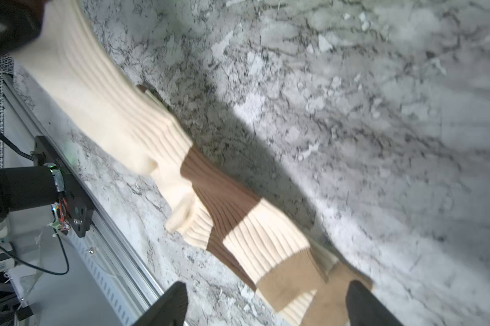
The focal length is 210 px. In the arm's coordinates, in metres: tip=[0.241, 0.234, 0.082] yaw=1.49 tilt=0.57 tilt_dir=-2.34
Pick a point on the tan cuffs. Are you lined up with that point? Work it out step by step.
Tan cuffs: pixel (318, 305)
Where the gripper would land: (305, 244)
Error right in the picture ≈ 0.009 m
Error up in the picture ≈ -0.047 m
Picture right, in the arm's axes = (cos(yaw), sin(yaw)) = (cos(1.49), sin(1.49)) = (0.081, 0.997)
Picture up, in the arm's axes = (-sin(yaw), cos(yaw)) = (-0.997, 0.081)
Move = error right × picture right + error up × picture up = 0.009 × (0.081, 0.997) + (-0.047) × (-0.997, 0.081) = (0.048, 0.005) m
Goal = tip + move = (0.241, 0.234) + (0.048, 0.005) = (0.289, 0.239) m
Distance to move = √(0.048² + 0.005²) = 0.048 m
Lined up (within 0.02 m)? 0.048 ≥ 0.02, so no
